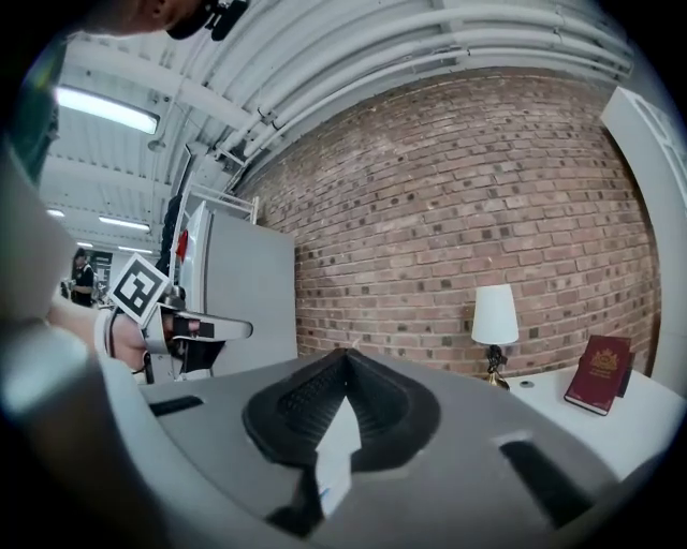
### How much greater is the camera distance to the spot at <440, 163> than to the spot at <413, 368>?
55.6 centimeters

### Give me the range from the camera to the spot at <212, 163>.
131.8 centimeters

### Tell which is farther away: the spot at <488, 216> or the spot at <208, 183>.
The spot at <208, 183>

### Using depth, how far is the spot at <275, 201> from the spot at <488, 216>?
147.6 centimeters

### Distance of the spot at <471, 145> relative to the spot at <413, 368>?
99.7 centimeters

### Compare the spot at <471, 145> with the spot at <275, 201>: which one is closer to the camera?
The spot at <471, 145>

